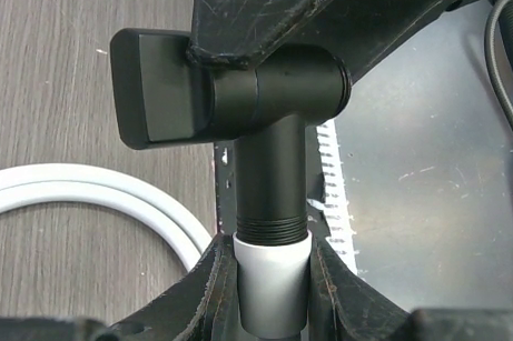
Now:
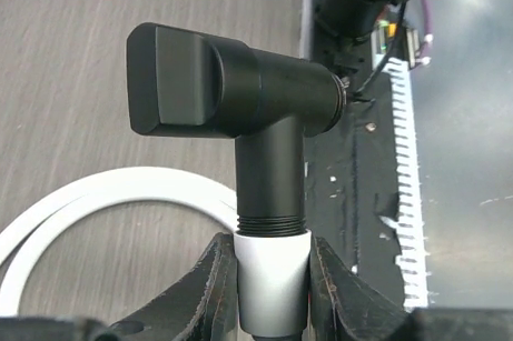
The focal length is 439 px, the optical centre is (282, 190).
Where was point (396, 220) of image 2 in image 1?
[323, 201]
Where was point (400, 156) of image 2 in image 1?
[320, 136]
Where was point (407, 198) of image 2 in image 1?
[331, 178]
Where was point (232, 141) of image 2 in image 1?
hidden
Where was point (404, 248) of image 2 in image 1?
[332, 229]
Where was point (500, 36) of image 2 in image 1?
hidden
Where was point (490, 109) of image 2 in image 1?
[400, 85]
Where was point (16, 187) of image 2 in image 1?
out of view
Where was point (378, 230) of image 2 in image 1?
[306, 213]
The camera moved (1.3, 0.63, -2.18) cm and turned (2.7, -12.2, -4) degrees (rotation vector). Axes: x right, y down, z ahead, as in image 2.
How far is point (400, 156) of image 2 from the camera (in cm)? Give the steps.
Match in image 1: (320, 136)
Lens distortion: small
Corrected for the turn = (320, 136) rotated by (-2.7, 12.2, 4) degrees = (420, 161)
Parallax in x = 420 − 400 = 20 px
Pixels from centre = 420 − 282 = 138 px
Depth = (focal length × move right − pixels from centre × move ahead) / parallax = (439 × 1.3 − 138 × (-2.18)) / 20 = (570.7 − (-300.84)) / 20 = 871.54 / 20 = 43.6 cm
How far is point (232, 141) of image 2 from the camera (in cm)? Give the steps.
Match in image 1: hidden, so can't triangulate
Depth by eye ≈ 39.7 cm
